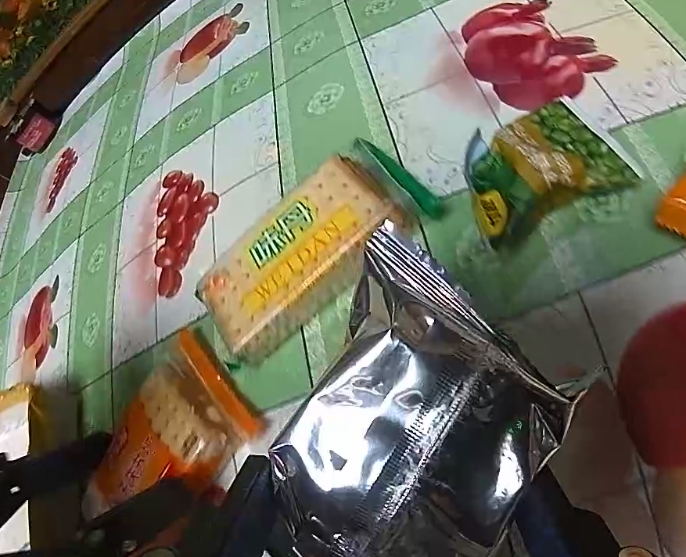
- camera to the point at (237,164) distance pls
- The camera is separated from the point at (237,164) by 0.268m.
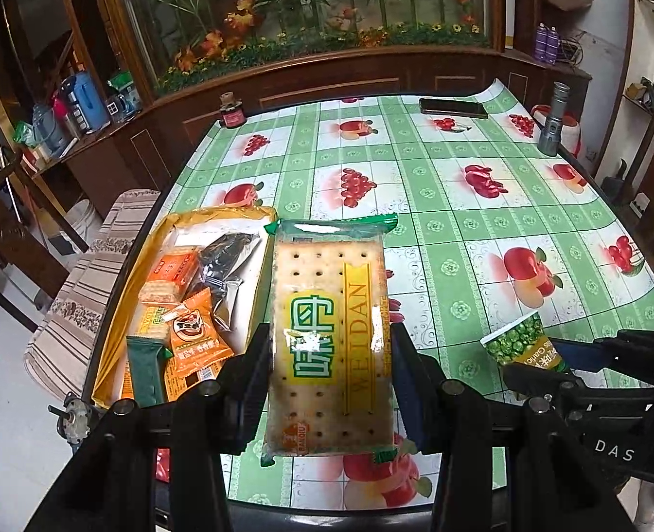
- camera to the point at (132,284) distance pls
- The camera is separated from the point at (132,284) by 0.339m.
